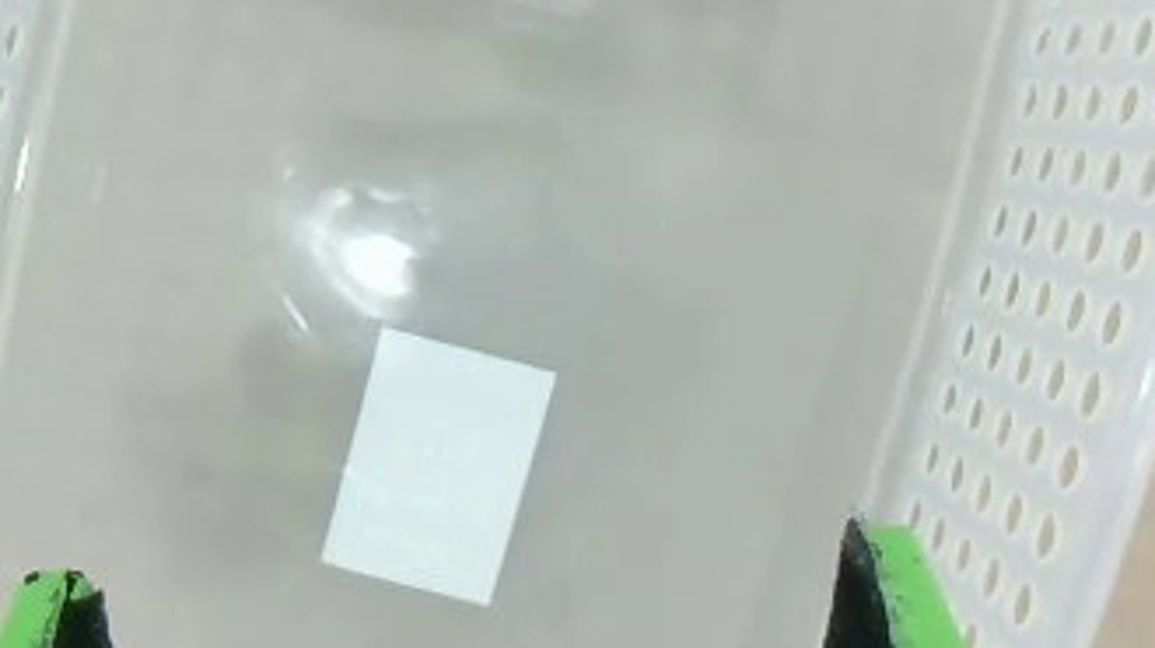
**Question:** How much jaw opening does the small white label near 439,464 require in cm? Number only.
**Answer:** 3.6

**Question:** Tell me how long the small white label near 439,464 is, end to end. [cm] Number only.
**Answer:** 5.1

